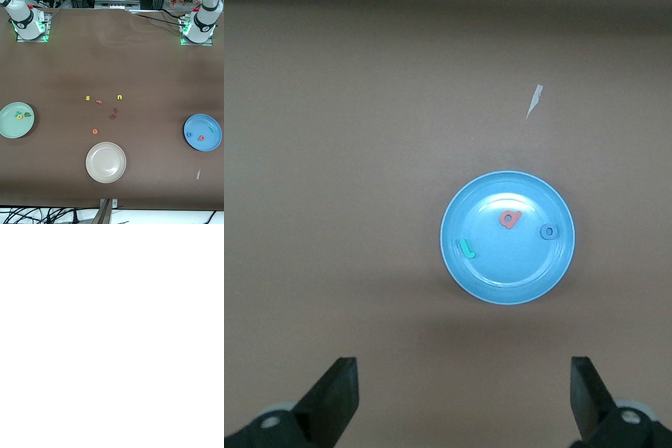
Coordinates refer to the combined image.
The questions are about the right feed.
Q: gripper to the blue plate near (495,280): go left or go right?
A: right
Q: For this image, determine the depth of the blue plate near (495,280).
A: 21.8 in
